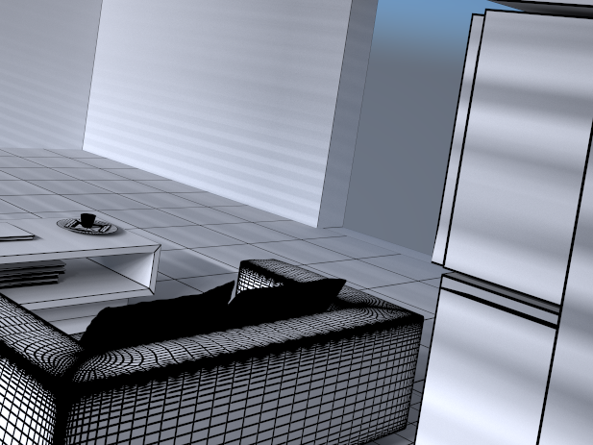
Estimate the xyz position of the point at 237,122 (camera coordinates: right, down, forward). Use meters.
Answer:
(-0.58, -0.99, 8.39)

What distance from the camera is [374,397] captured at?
131 inches

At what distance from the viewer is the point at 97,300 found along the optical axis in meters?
4.42

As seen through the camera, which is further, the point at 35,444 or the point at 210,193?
the point at 210,193

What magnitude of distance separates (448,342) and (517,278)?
0.53ft

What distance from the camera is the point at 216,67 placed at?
858cm

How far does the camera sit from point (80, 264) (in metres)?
4.89

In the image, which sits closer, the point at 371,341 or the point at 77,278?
the point at 371,341

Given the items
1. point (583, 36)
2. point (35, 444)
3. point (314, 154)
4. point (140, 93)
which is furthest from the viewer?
point (140, 93)

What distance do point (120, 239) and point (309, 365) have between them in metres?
1.92

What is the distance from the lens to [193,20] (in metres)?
8.80

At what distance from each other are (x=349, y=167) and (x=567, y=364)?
22.5 ft

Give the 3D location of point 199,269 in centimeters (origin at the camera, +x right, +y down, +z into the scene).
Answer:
(-65, 31, 574)

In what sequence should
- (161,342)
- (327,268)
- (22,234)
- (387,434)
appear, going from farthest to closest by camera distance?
1. (327,268)
2. (22,234)
3. (387,434)
4. (161,342)

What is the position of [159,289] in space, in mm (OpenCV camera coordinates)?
(-821, 395, 5162)

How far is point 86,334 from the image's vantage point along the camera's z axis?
265cm

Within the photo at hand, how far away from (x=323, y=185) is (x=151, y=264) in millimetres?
3237

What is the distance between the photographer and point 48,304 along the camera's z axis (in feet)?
13.8

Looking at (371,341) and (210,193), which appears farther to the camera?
(210,193)

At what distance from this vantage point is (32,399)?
239 cm

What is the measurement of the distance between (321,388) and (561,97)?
205cm

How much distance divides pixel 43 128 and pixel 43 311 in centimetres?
598

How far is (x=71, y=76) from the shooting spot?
992 cm
